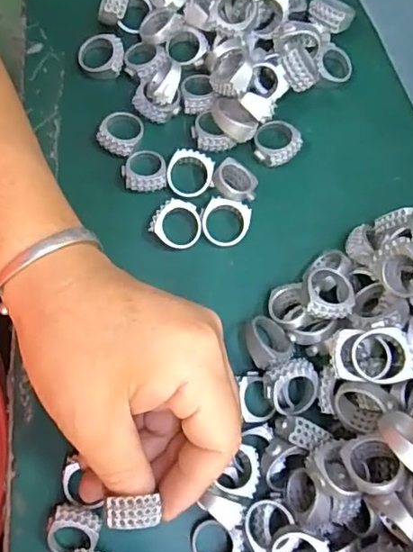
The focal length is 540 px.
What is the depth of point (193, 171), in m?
0.275
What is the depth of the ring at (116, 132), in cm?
28.6
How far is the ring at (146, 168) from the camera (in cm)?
28.2
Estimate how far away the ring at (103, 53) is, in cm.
29.8
